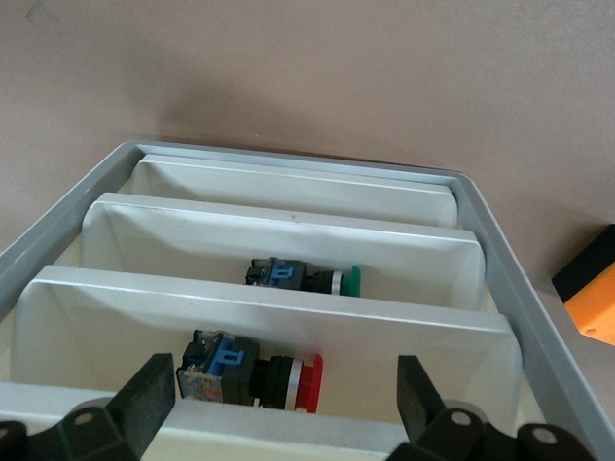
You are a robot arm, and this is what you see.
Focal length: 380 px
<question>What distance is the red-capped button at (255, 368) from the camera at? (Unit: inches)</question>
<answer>8.2 in.</answer>
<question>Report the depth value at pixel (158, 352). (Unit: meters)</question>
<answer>0.226 m.</answer>
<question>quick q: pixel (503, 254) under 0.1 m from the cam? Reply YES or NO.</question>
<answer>NO.</answer>
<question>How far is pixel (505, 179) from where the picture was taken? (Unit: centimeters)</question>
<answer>30.8 cm.</answer>
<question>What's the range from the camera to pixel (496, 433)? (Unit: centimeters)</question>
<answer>10.4 cm.</answer>
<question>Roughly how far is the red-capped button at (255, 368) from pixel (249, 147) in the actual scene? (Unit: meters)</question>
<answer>0.184 m.</answer>
